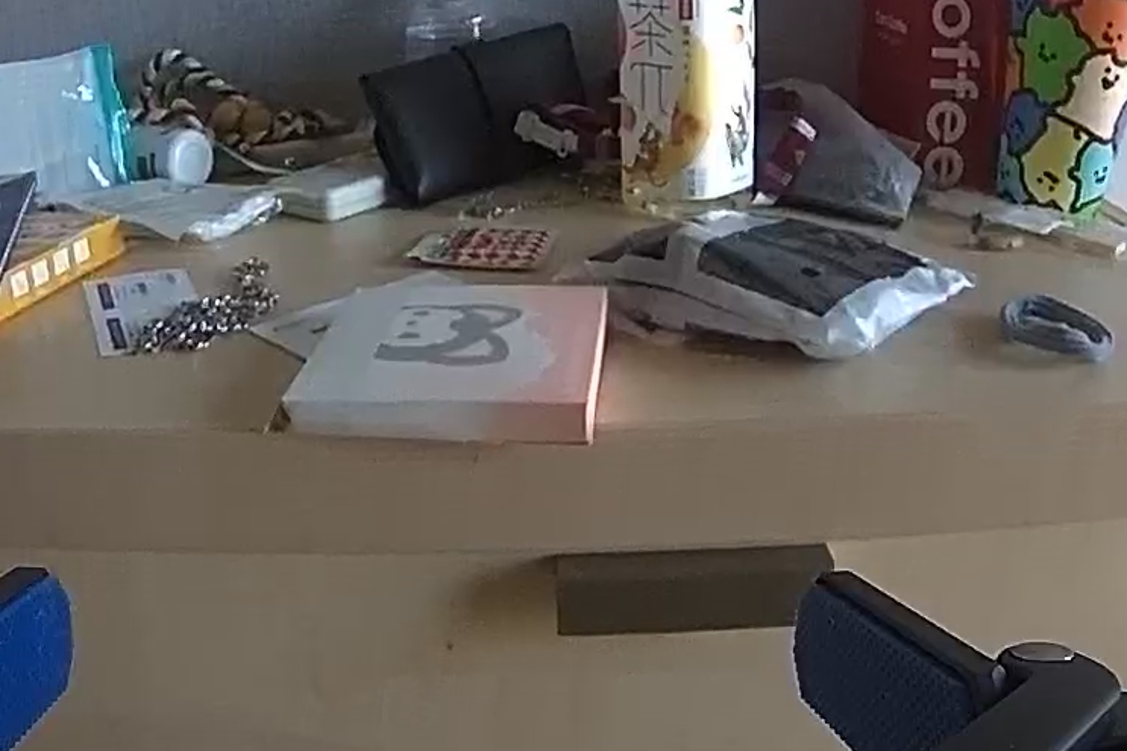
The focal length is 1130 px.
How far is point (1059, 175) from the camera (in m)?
0.52
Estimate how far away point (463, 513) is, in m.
0.37
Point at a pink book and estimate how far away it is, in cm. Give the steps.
Pixel: (451, 364)
Endpoints: (313, 354), (601, 367)
Apparent span = sqrt((601 - 313)**2 + (367 - 354)**2) = 288 px
Actual span ~ 9.7 cm
Depth = focal length * actual span / apparent span = 1130 * 9.7 / 288 = 38.1 cm
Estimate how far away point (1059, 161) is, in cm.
51.9
